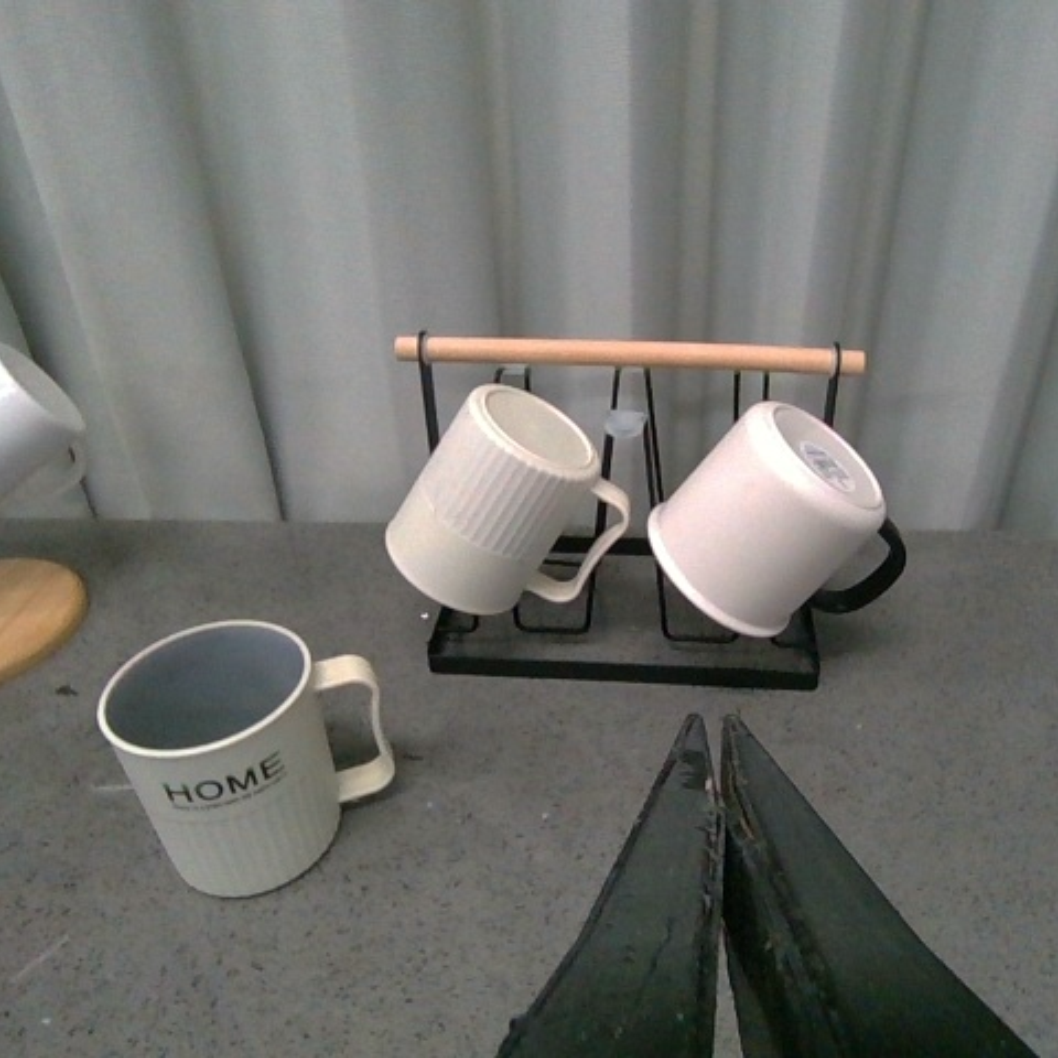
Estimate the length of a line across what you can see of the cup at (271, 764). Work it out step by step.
Actual size ≈ 11.6 cm
Edge pixels: (198, 627), (320, 857)
Apparent size = √((320 - 198)² + (857 - 627)²) = 260 px
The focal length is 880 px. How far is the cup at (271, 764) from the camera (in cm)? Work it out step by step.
Depth = focal length · actual size / apparent size = 880 · 11.6 / 260 = 39.3 cm
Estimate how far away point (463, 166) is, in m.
0.531
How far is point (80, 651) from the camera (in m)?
0.527
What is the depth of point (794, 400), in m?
0.493
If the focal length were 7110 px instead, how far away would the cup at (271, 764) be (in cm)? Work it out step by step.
Depth = focal length · actual size / apparent size = 7110 · 11.6 / 260 = 317.2 cm
